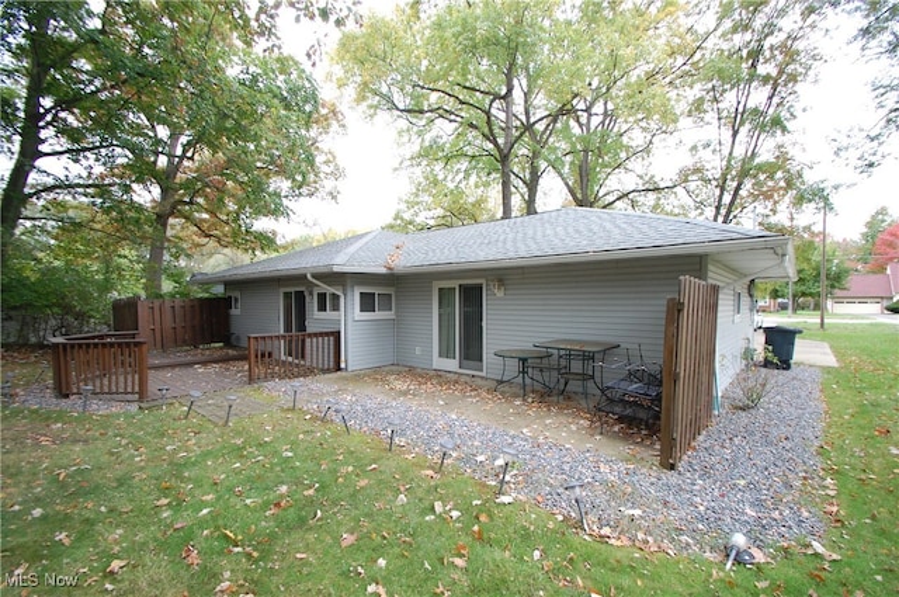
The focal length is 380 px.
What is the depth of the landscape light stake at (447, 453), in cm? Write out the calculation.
Edge pixels: (442, 439), (441, 472)
True size: about 37.3 cm
Size in pixels = sqrt((442 - 441)^2 + (472 - 439)^2) = 33 px
Distance from the camera = focal length * true size / size in pixels = 380 * 37.3 / 33 = 429.5 cm
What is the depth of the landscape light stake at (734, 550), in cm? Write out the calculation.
Edge pixels: (739, 532), (729, 570)
True size: about 27.3 cm
Size in pixels = sqrt((739 - 729)^2 + (570 - 532)^2) = 39 px
Distance from the camera = focal length * true size / size in pixels = 380 * 27.3 / 39 = 266.0 cm
